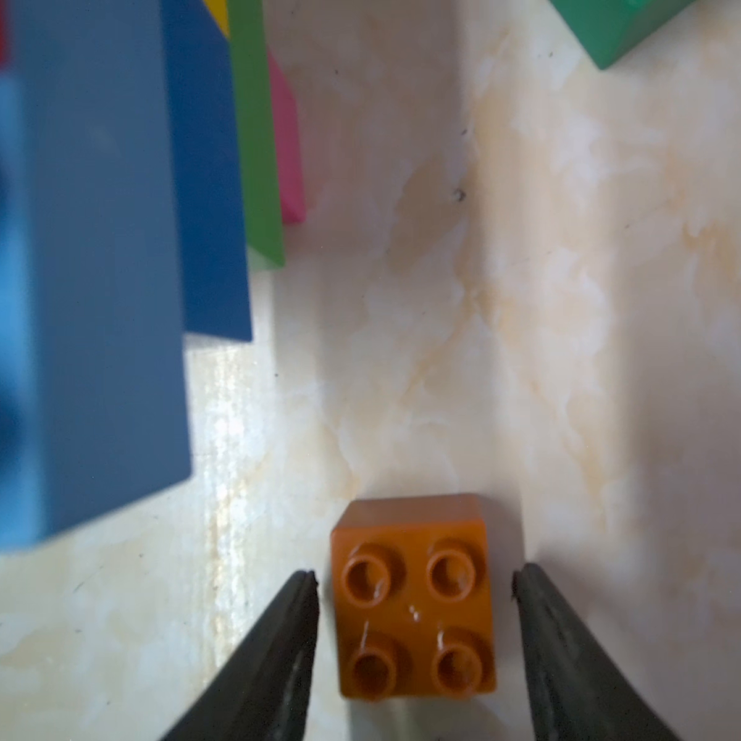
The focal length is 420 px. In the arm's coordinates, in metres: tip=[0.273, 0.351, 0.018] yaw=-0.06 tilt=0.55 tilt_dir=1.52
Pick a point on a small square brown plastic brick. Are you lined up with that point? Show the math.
Small square brown plastic brick: at (412, 588)
Spot straight below the gripper: (420, 597)
Gap right in the picture ≈ -0.002 m
Gap up in the picture ≈ 0.006 m
Picture right, in the arm's axes = (cos(yaw), sin(yaw)) = (cos(-0.06), sin(-0.06)) = (0.998, -0.060)
Picture up, in the arm's axes = (-sin(yaw), cos(yaw)) = (0.060, 0.998)
Move = gap right · picture right + gap up · picture up = -0.002 · (0.998, -0.060) + 0.006 · (0.060, 0.998) = (-0.002, 0.006) m
Goal = tip + move = (0.273, 0.351) + (-0.002, 0.006) = (0.271, 0.357) m
Length of the move = √((-0.002)² + 0.006²) = 0.006 m
Lined up (within 0.02 m)? 0.006 < 0.02, so yes
